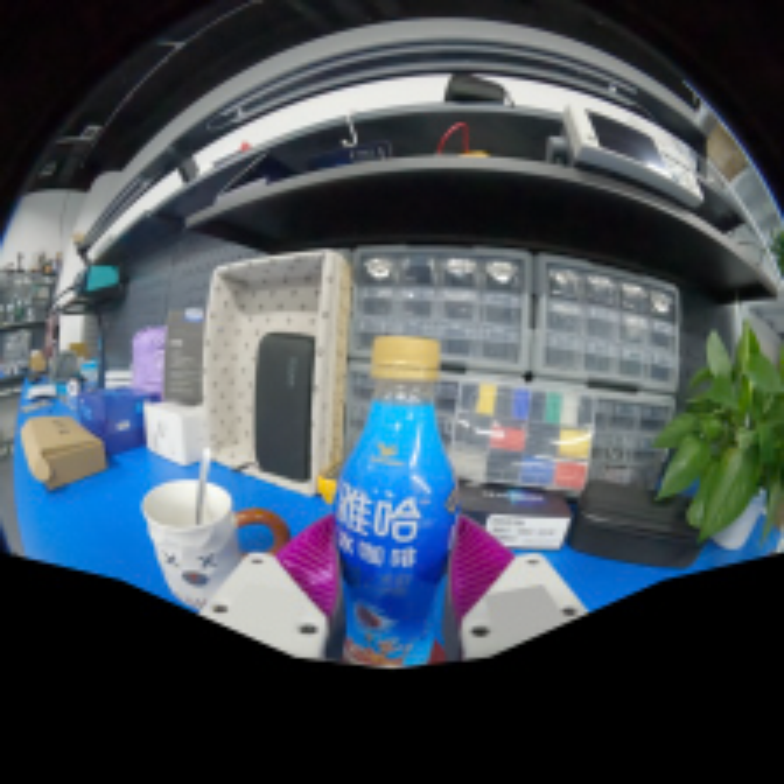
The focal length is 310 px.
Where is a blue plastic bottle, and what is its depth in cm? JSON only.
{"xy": [397, 512], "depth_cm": 10.0}
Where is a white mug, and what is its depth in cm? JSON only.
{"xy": [194, 558], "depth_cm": 15.3}
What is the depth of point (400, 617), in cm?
10.6
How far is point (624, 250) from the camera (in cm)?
38.2
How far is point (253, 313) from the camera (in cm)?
50.9
